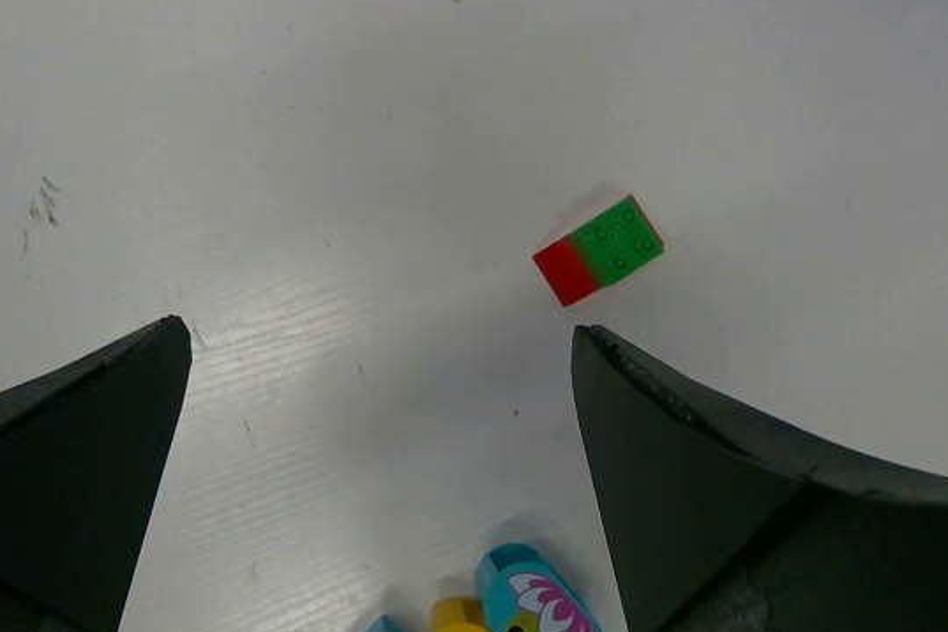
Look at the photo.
> How far do I shift left or right to line up with the light blue oval lego at <539, 618>?
7 centimetres right
> If we only count the gripper's forward direction, how far is the green lego at <616, 242> from the fingertips?
13 centimetres
> Should the hand be moved left or right to match up with the green lego at <616, 242>?
right
> In this picture, how far from the camera is the light blue oval lego at <539, 618>?
31 centimetres
